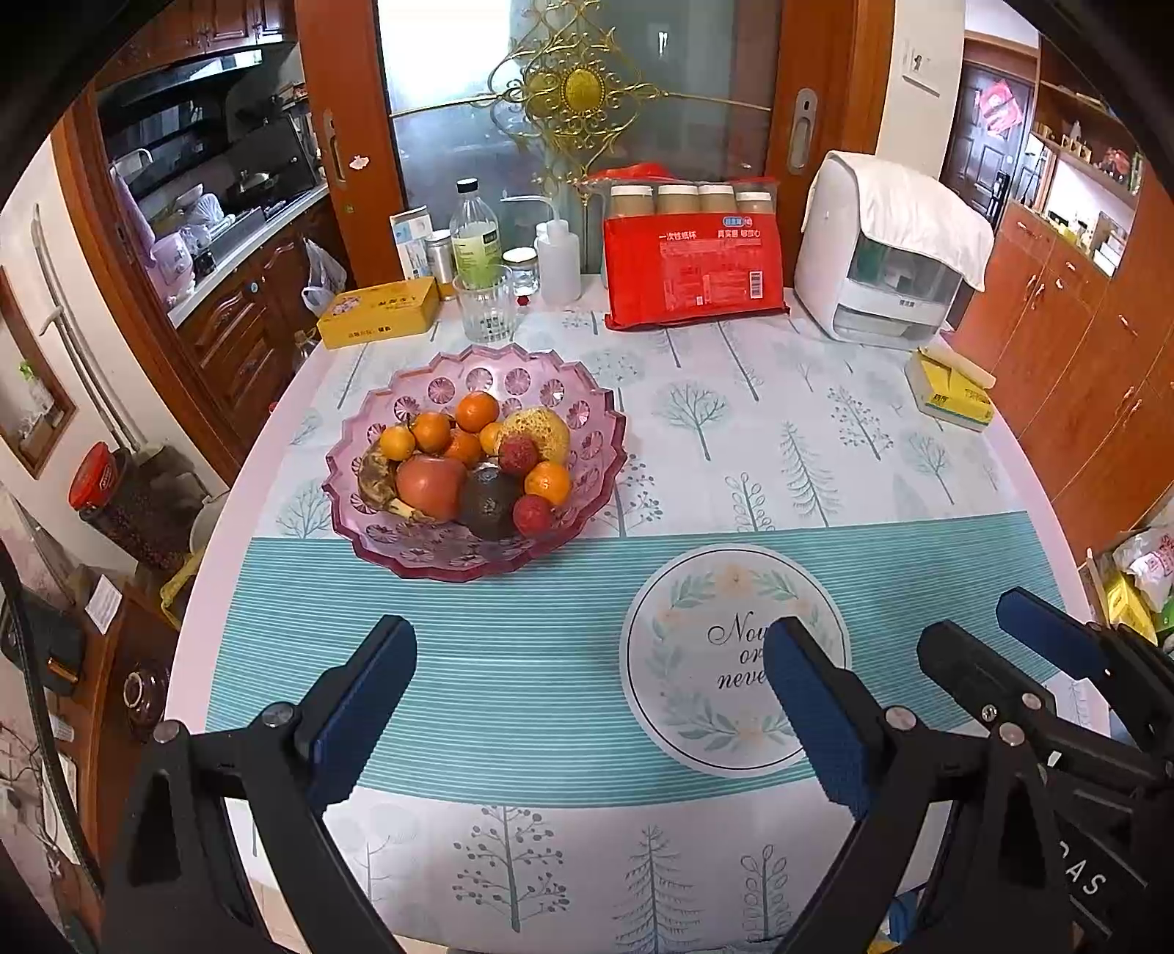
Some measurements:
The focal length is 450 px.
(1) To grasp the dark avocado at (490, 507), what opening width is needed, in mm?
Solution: 45 mm or so.
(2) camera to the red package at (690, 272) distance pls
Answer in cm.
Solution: 54 cm from the camera.
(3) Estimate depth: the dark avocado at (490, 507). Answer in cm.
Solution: The depth is 36 cm.
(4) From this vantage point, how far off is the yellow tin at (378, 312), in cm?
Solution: Its depth is about 58 cm.
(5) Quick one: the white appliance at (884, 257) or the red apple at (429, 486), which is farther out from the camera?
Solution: That would be the white appliance.
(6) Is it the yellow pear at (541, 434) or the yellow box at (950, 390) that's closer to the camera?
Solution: The yellow pear is nearer the lens.
